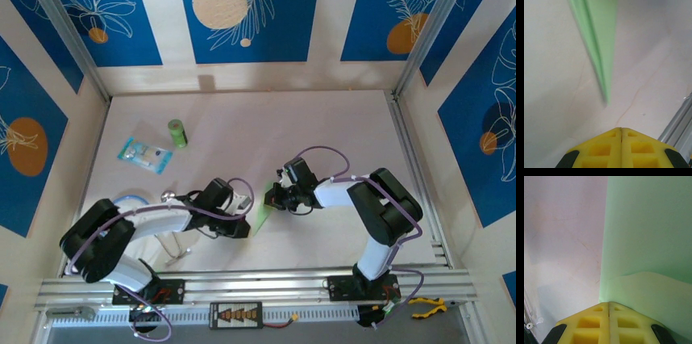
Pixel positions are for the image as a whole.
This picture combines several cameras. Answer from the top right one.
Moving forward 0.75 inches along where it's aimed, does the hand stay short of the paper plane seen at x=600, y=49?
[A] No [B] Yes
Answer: [B]
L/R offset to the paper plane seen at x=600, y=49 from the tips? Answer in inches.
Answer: 0.6 inches to the left.
